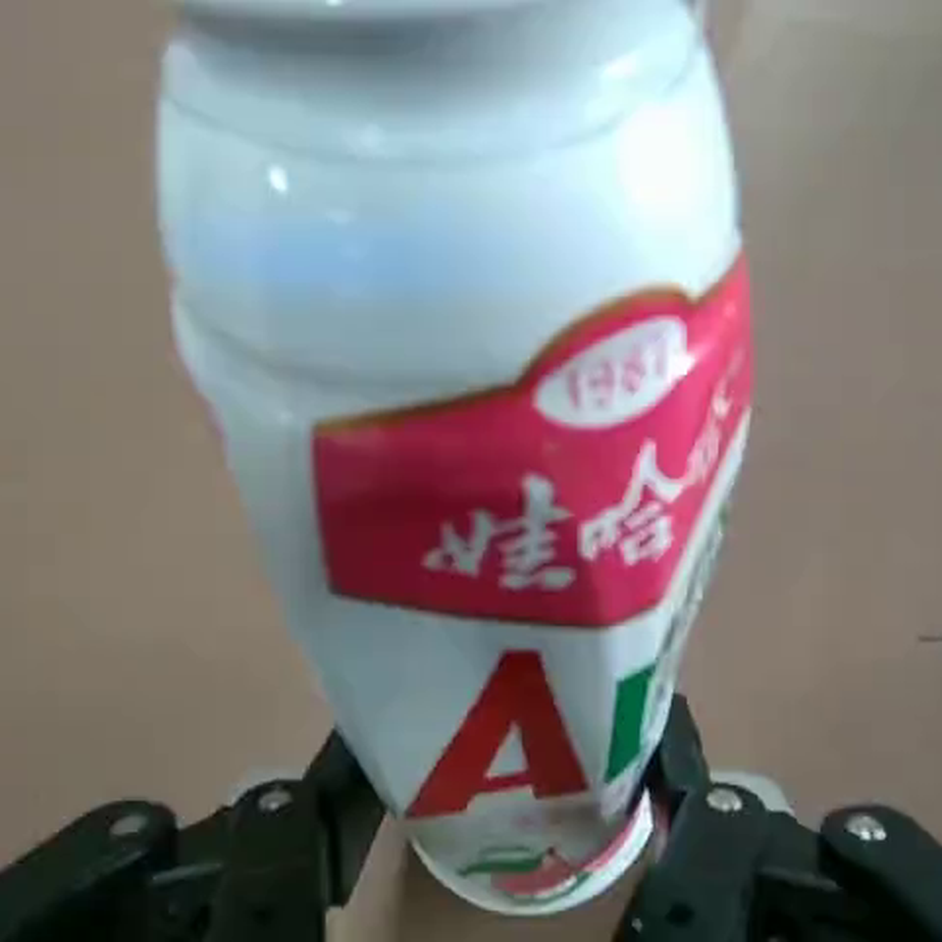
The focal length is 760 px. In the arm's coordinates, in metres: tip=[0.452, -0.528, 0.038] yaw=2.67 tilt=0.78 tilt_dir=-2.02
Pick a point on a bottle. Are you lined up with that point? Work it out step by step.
Bottle: pixel (450, 226)
Going straight down, the gripper lands at: (524, 728)
Gap right in the picture ≈ 0.005 m, ignoring height (the point only appears left of the landing spot because of the viewpoint)
Gap up in the picture ≈ -0.010 m, ignoring height (the point only appears above the landing spot because of the viewpoint)
Picture right, in the arm's axes = (cos(yaw), sin(yaw)) = (cos(2.67), sin(2.67)) = (-0.891, 0.454)
Picture up, in the arm's axes = (-sin(yaw), cos(yaw)) = (-0.454, -0.891)
Move = gap right × picture right + gap up × picture up = 0.005 × (-0.891, 0.454) + (-0.010) × (-0.454, -0.891) = (0.000, 0.011) m
New position = tip + move = (0.452, -0.528) + (0.000, 0.011) = (0.452, -0.517) m
Length of the move = √(0.000² + 0.011²) = 0.011 m
Lined up (within 0.02 m)? 0.011 < 0.02, so yes
